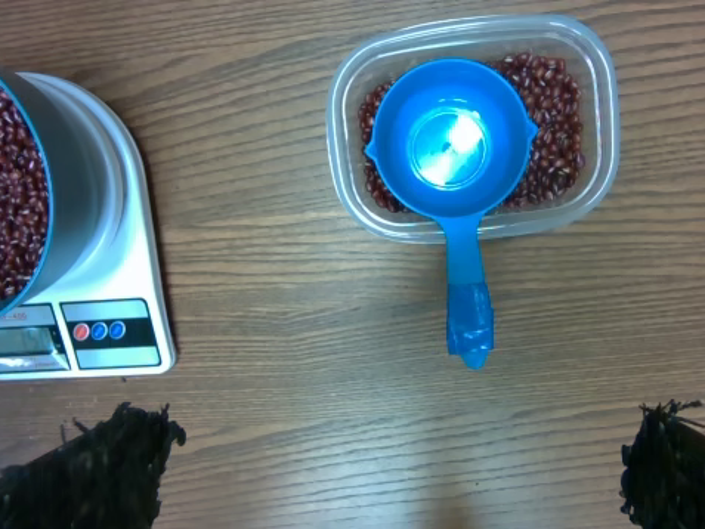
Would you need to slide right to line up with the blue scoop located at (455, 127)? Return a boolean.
True
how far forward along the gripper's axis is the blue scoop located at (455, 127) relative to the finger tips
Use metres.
0.235 m.
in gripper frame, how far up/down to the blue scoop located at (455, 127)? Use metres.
Up: 0.024 m.
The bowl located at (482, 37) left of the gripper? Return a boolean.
False
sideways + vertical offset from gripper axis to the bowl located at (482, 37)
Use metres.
Right: 0.042 m / up: 0.075 m.
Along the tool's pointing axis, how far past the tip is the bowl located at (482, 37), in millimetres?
217 mm.
